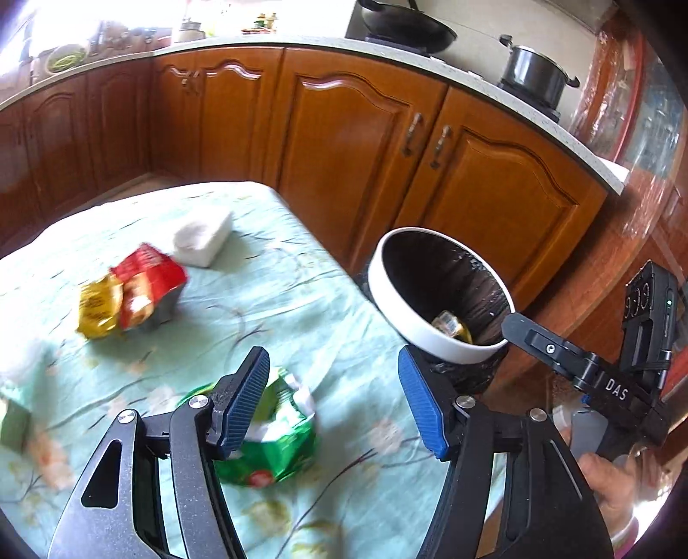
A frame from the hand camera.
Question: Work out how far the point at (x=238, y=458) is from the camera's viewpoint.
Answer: About 12.5 cm.

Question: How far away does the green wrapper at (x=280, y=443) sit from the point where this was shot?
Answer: About 13.7 cm.

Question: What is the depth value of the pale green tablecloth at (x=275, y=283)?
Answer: About 26.5 cm.

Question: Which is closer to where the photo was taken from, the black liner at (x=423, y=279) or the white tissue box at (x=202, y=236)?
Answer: The white tissue box.

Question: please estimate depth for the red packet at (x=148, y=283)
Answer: About 17.5 cm.

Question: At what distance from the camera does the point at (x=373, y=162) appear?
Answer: About 61.4 cm.

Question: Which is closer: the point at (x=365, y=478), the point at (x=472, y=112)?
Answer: The point at (x=365, y=478).

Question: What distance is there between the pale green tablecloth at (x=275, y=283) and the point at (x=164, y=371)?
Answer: About 13.9 cm.

